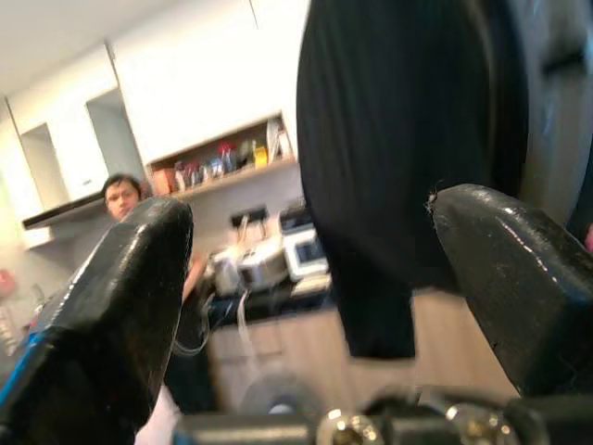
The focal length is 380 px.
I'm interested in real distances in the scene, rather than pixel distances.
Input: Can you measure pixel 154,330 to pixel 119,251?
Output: Straight line: 1.6 centimeters.
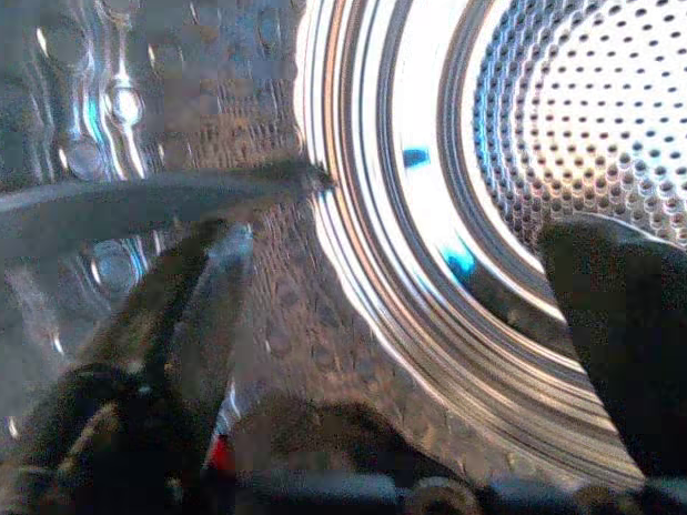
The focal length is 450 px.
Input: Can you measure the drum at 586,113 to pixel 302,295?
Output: Straight line: 30.7 centimeters.
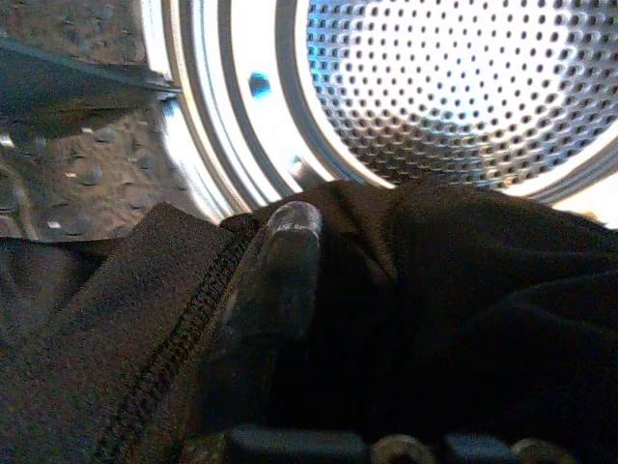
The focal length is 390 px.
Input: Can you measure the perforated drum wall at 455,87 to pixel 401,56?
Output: Straight line: 6.3 centimeters.
